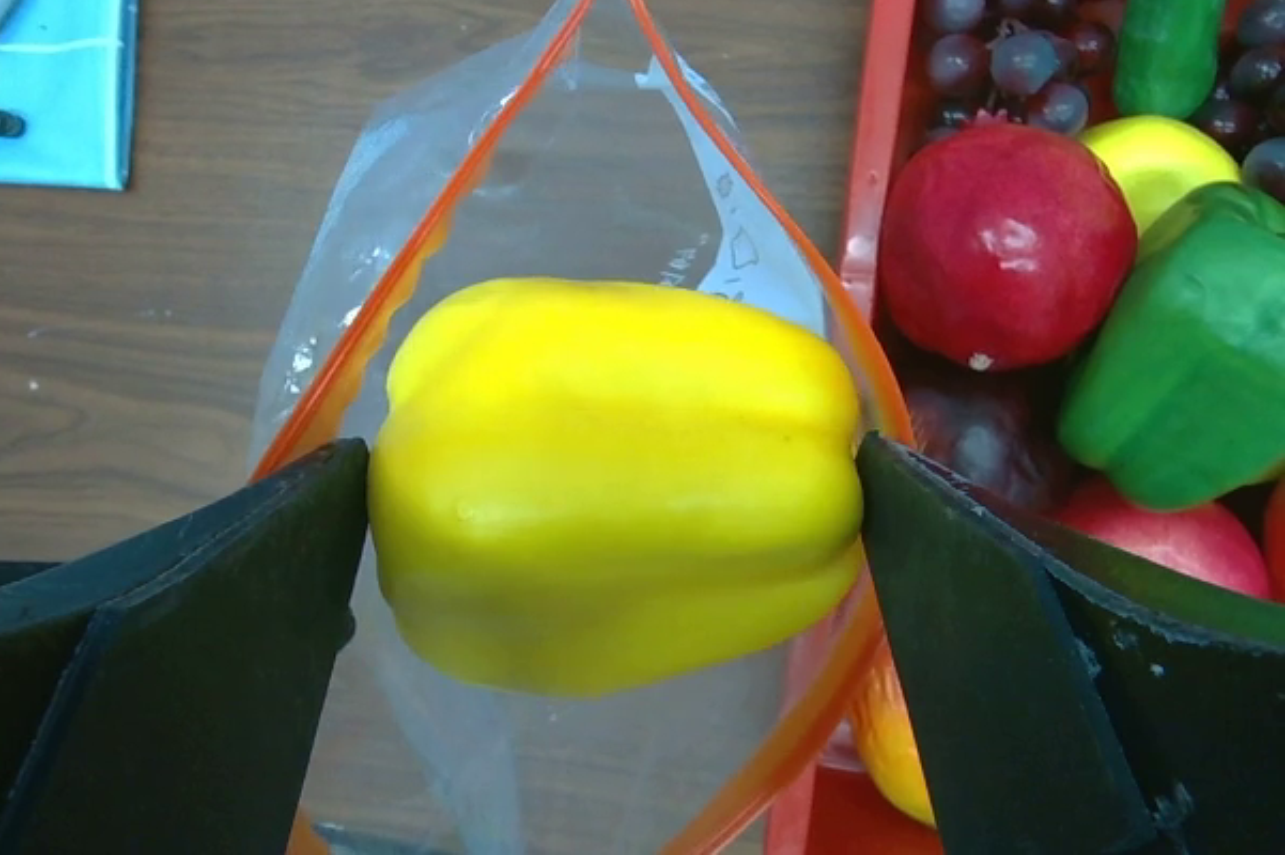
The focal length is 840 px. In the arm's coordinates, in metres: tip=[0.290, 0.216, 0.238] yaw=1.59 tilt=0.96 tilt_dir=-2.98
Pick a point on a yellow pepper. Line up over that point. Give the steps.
Yellow pepper: at (616, 496)
Where the gripper would land: (610, 456)
Offset right in the image ≈ 0.007 m
Offset up in the image ≈ -0.004 m
Image right, in the arm's axes = (cos(yaw), sin(yaw)) = (cos(1.59), sin(1.59)) = (-0.019, 1.000)
Image up, in the arm's axes = (-sin(yaw), cos(yaw)) = (-1.000, -0.019)
Move = offset right × image right + offset up × image up = 0.007 × (-0.019, 1.000) + (-0.004) × (-1.000, -0.019) = (0.004, 0.007) m
New position = tip + move = (0.290, 0.216) + (0.004, 0.007) = (0.294, 0.223) m
Length of the move = √(0.004² + 0.007²) = 0.008 m
Already lined up (within 0.02 m)? 0.008 < 0.02, so yes
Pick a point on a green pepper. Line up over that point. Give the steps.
Green pepper: at (1172, 407)
Where the gripper would land: (610, 456)
Offset right in the image ≈ 0.135 m
Offset up in the image ≈ 0.010 m
Image right, in the arm's axes = (cos(yaw), sin(yaw)) = (cos(1.59), sin(1.59)) = (-0.019, 1.000)
Image up, in the arm's axes = (-sin(yaw), cos(yaw)) = (-1.000, -0.019)
Move = offset right × image right + offset up × image up = 0.135 × (-0.019, 1.000) + 0.010 × (-1.000, -0.019) = (-0.013, 0.135) m
New position = tip + move = (0.290, 0.216) + (-0.013, 0.135) = (0.277, 0.351) m
Length of the move = √((-0.013)² + 0.135²) = 0.136 m
Already lined up (within 0.02 m)? 0.136 ≥ 0.02, so no
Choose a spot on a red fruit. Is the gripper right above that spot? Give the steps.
Red fruit: at (1008, 229)
Where the gripper would land: (610, 456)
Offset right in the image ≈ 0.092 m
Offset up in the image ≈ 0.060 m
Image right, in the arm's axes = (cos(yaw), sin(yaw)) = (cos(1.59), sin(1.59)) = (-0.019, 1.000)
Image up, in the arm's axes = (-sin(yaw), cos(yaw)) = (-1.000, -0.019)
Move = offset right × image right + offset up × image up = 0.092 × (-0.019, 1.000) + 0.060 × (-1.000, -0.019) = (-0.062, 0.091) m
New position = tip + move = (0.290, 0.216) + (-0.062, 0.091) = (0.228, 0.307) m
Length of the move = √((-0.062)² + 0.091²) = 0.110 m
Lined up (within 0.02 m)? 0.110 ≥ 0.02, so no
